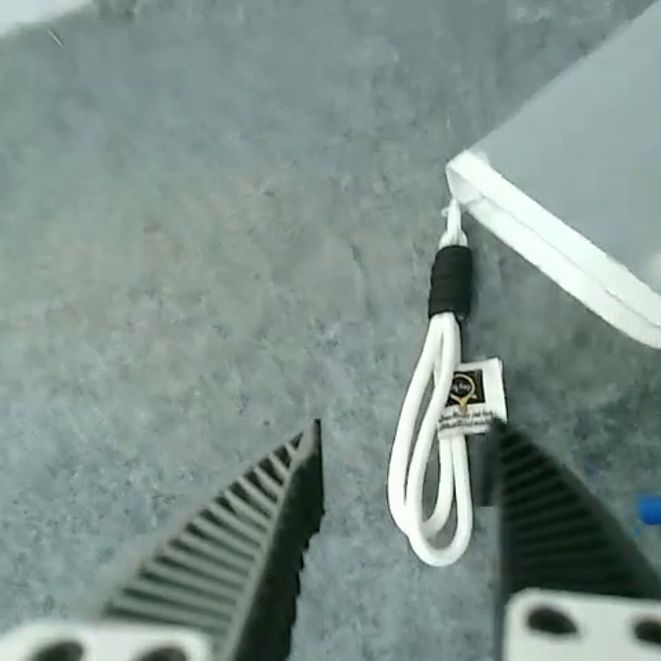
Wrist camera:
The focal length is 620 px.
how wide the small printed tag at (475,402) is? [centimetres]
about 2.1 cm

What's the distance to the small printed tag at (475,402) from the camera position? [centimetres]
about 23.7 cm

